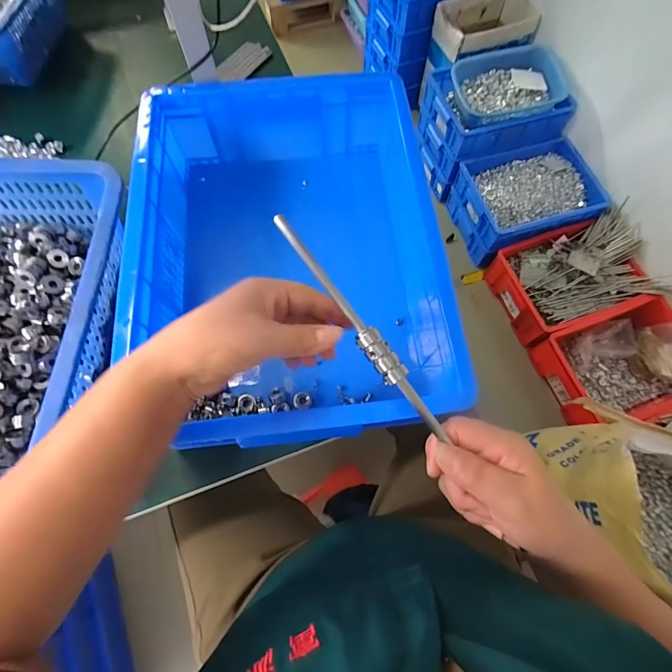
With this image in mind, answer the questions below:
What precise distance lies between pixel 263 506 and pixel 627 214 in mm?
1496

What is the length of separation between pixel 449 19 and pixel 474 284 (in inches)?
36.72

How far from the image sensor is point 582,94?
1.375 metres

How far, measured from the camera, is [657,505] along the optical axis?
765mm

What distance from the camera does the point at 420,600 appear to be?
0.225 m

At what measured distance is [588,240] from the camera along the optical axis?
1.318m

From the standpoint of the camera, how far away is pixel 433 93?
130.4 centimetres

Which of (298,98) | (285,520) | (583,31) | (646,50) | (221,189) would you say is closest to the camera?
(298,98)

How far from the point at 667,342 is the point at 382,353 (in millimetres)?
1331

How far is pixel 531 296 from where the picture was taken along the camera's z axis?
1.199 meters

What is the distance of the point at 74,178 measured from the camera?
0.404 metres

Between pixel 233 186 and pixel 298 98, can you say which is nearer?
pixel 298 98

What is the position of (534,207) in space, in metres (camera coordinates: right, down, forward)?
(0.684, -0.443, 1.279)

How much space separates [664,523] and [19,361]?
111.0 centimetres

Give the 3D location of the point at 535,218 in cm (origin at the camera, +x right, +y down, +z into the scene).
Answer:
(68.4, -40.1, 127.1)

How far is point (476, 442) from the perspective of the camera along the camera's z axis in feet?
0.875

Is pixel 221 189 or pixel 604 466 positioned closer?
pixel 221 189

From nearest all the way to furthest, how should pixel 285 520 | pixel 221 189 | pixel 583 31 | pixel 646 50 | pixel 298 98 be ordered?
pixel 298 98 → pixel 221 189 → pixel 285 520 → pixel 646 50 → pixel 583 31

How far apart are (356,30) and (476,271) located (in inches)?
51.18

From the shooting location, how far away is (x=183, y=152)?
49.9cm

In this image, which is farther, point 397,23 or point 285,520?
point 397,23

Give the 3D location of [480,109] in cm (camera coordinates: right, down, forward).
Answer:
(49.8, -77.8, 127.5)

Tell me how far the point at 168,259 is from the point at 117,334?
12.3 cm
